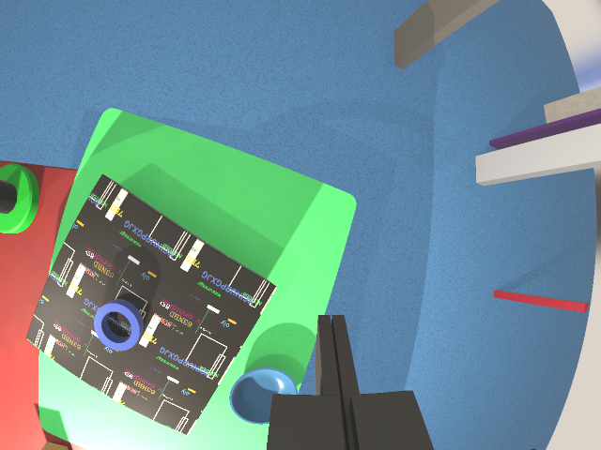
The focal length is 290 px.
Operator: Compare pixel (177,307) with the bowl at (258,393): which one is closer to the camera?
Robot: pixel (177,307)
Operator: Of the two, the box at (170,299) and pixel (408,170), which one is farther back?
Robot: pixel (408,170)
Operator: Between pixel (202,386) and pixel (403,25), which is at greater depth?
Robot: pixel (403,25)
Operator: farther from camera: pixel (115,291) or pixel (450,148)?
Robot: pixel (450,148)
